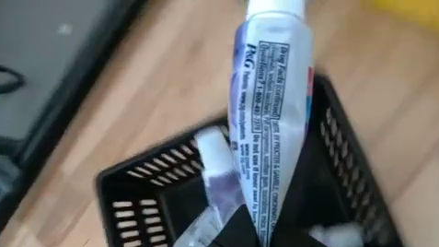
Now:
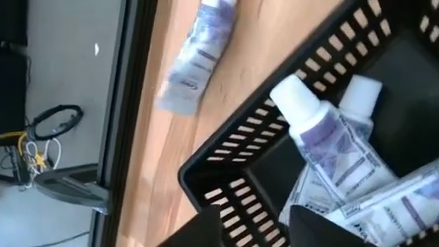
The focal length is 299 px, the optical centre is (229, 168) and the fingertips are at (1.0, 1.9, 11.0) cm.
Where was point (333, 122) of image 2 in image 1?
[235, 177]
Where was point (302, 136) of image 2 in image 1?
[210, 180]
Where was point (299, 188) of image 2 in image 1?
[198, 223]
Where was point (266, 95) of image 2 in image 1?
[191, 135]
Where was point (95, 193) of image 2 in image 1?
[3, 167]
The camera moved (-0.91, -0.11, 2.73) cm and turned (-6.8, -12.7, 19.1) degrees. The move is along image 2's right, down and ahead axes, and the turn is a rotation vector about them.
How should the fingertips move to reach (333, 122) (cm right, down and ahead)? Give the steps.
Match in image 1: (235, 177)
Lens distortion: small
Without the rotation = (235, 177) rotated by (6.8, 12.7, -19.1) degrees = (298, 128)
Disparity in x = 298 - 333 = -35 px
Pixels from centre = 298 - 229 = 69 px
Depth = (focal length * move right - pixels from centre * move ahead) / disparity = (299 * (-0.91) - 69 * 2.73) / (-35) = (-272.09 - 188.37) / (-35) = -460.46 / (-35) = 13.2 cm
Right of the camera = (x - centre x) * depth / focal length = (333 - 229) * 13.2 / 299 = 4.6 cm
Down from the camera = (y - centre y) * depth / focal length = (122 - 168) * 13.2 / 299 = -2.0 cm
From the fingertips = (right, down, depth) - fingertips = (4.6, -2.0, 13.2) - (1.0, 1.9, 11.0) = (3.6, -3.9, 2.2) cm
Between the fingers? no
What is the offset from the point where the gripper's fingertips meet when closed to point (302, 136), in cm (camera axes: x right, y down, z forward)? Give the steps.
Match in image 1: (210, 180)
Lens distortion: small
Without the rotation = (210, 180) rotated by (6.8, 12.7, -19.1) degrees = (275, 139)
Disparity in x = 275 - 302 = -27 px
Pixels from centre = 275 - 229 = 46 px
Depth = (focal length * move right - pixels from centre * move ahead) / disparity = (299 * (-0.91) - 46 * 2.73) / (-27) = (-272.09 - 125.58) / (-27) = -397.67 / (-27) = 14.7 cm
Right of the camera = (x - centre x) * depth / focal length = (302 - 229) * 14.7 / 299 = 3.6 cm
Down from the camera = (y - centre y) * depth / focal length = (136 - 168) * 14.7 / 299 = -1.6 cm
From the fingertips = (right, down, depth) - fingertips = (3.6, -1.6, 14.7) - (1.0, 1.9, 11.0) = (2.6, -3.5, 3.7) cm
Between the fingers? no
